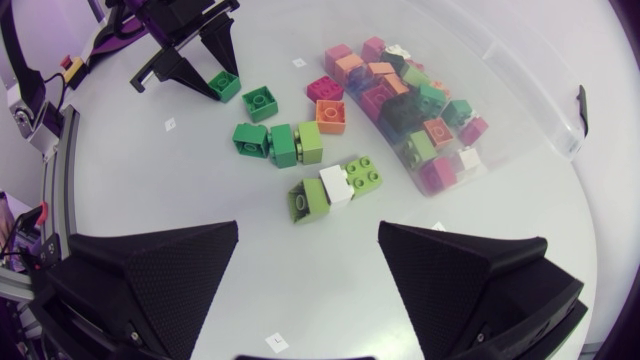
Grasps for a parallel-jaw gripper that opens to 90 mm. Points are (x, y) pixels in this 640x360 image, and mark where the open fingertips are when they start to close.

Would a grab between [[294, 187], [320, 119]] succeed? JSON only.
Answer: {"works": false, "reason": "blocked"}

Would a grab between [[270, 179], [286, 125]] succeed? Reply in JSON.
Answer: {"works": true}

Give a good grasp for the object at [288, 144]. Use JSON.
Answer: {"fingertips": [[292, 182], [293, 123]]}

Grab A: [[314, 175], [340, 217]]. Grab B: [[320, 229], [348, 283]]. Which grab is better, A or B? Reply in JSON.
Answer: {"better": "A", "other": "misses"}

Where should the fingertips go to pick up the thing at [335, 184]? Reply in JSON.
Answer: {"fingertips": [[305, 175], [331, 227]]}

